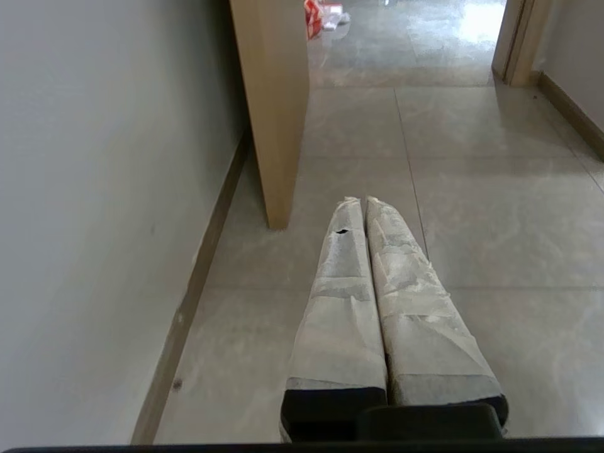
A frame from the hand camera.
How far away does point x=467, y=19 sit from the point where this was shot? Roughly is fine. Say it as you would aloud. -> two thousand six hundred sixty-three millimetres
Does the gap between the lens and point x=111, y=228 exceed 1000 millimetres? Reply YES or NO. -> NO
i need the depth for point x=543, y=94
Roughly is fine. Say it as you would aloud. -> one thousand seven hundred eighty-four millimetres
